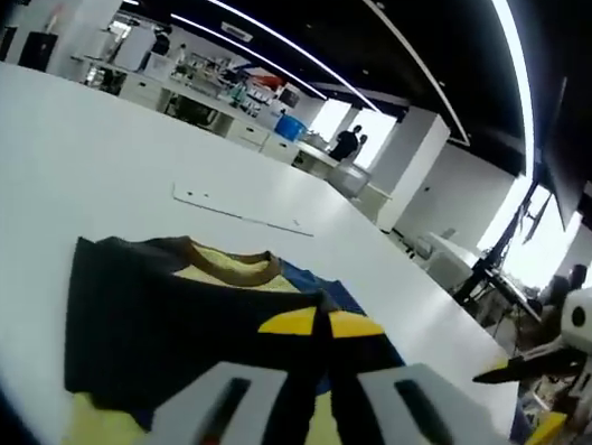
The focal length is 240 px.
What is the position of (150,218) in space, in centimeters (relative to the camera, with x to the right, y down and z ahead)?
(-19.1, -0.3, 26.6)

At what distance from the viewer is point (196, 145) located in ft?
2.040

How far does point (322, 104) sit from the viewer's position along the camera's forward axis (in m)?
5.742

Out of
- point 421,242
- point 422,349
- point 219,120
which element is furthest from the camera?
point 421,242

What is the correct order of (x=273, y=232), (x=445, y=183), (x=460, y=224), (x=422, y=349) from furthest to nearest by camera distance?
(x=445, y=183), (x=460, y=224), (x=273, y=232), (x=422, y=349)

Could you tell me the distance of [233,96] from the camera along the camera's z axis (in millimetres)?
5088

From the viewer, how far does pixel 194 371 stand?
136 millimetres

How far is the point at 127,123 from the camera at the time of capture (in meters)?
0.468

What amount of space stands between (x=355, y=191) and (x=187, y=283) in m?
2.687

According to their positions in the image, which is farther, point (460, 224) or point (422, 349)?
point (460, 224)

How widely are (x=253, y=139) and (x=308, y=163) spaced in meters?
1.300

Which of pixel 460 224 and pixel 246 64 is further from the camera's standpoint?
pixel 246 64

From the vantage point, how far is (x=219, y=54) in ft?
17.199

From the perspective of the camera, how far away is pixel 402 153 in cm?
411.3

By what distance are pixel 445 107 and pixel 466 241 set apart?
271.6 centimetres

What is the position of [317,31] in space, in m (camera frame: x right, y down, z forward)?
(0.304, -3.597, 3.397)

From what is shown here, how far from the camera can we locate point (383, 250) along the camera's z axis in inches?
26.27

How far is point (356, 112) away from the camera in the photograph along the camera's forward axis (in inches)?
224.13

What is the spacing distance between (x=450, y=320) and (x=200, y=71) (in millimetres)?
6213

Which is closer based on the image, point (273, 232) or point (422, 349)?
point (422, 349)

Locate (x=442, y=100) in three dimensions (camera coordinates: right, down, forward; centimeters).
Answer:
(252.3, -213.1, 313.1)

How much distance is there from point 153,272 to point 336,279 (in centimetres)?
28.2

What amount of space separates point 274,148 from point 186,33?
5.768 meters
